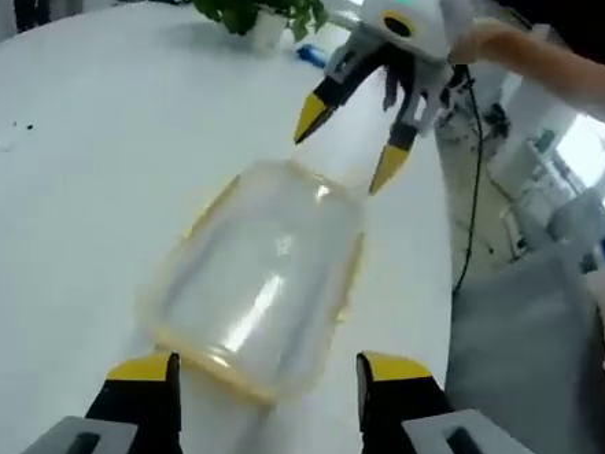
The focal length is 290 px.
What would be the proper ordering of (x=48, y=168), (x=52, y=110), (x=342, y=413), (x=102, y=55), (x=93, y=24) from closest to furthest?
(x=342, y=413), (x=48, y=168), (x=52, y=110), (x=102, y=55), (x=93, y=24)

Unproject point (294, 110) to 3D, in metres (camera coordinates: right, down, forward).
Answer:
(-0.011, -0.201, 0.477)

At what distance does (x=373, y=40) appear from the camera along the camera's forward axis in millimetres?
211

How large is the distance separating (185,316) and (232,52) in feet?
2.00

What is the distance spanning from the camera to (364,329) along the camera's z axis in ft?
0.86

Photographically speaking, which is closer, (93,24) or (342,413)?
(342,413)

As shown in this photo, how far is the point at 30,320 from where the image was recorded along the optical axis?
14.1 centimetres

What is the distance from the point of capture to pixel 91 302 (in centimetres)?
17.6

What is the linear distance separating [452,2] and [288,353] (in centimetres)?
29.7

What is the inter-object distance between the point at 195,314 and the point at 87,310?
0.291 feet

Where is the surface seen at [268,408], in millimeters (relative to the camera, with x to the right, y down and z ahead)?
(-22, 135, 186)

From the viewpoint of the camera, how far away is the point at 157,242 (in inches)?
9.21

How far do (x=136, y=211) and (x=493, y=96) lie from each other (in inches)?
187.85

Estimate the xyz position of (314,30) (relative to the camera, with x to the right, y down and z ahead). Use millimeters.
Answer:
(51, -549, 687)

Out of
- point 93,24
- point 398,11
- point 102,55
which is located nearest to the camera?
point 398,11

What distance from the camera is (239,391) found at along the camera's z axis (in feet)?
0.61

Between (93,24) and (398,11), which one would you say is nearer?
(398,11)

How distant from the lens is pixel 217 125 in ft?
1.22

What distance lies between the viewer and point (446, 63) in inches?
7.59

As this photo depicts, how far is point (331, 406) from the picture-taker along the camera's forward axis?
20.3cm

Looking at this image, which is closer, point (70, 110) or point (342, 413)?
point (342, 413)

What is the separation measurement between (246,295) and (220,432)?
0.383 feet

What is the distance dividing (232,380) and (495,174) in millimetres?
4171
